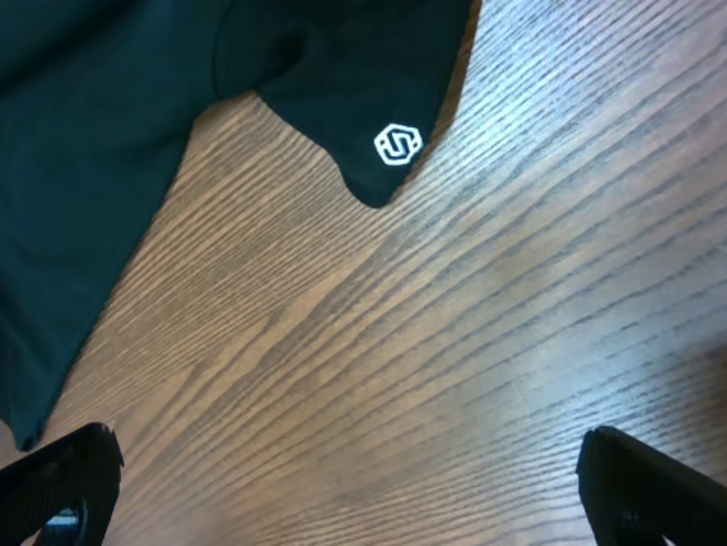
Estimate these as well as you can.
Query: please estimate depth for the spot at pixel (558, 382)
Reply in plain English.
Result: In camera coordinates, the spot at pixel (558, 382) has a depth of 0.218 m.
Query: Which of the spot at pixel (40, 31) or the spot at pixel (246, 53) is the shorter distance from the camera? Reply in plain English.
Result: Of the two, the spot at pixel (40, 31) and the spot at pixel (246, 53), the one nearest the camera is the spot at pixel (246, 53).
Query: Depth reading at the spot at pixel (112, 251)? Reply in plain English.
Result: The depth of the spot at pixel (112, 251) is 0.307 m.
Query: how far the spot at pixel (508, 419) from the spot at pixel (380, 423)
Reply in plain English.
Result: The segment joining the spot at pixel (508, 419) and the spot at pixel (380, 423) has a length of 0.067 m.
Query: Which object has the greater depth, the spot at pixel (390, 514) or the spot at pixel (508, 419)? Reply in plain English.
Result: In this photo, of the spot at pixel (390, 514) and the spot at pixel (508, 419), the more distant one is the spot at pixel (390, 514).
